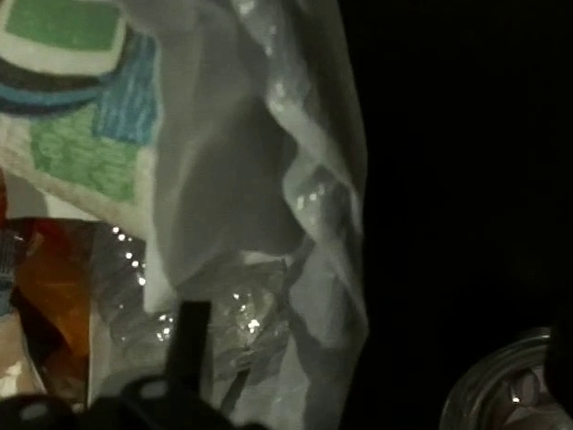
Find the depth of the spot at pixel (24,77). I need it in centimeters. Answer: Depth: 14.9 centimeters.
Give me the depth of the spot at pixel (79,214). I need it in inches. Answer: Depth: 8.5 inches.
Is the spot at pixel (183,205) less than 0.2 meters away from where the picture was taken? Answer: Yes
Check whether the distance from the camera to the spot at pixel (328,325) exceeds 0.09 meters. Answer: Yes
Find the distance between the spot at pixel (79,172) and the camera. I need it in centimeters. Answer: Close to 15.6 centimeters.
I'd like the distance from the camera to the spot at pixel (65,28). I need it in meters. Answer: Approximately 0.147 meters.
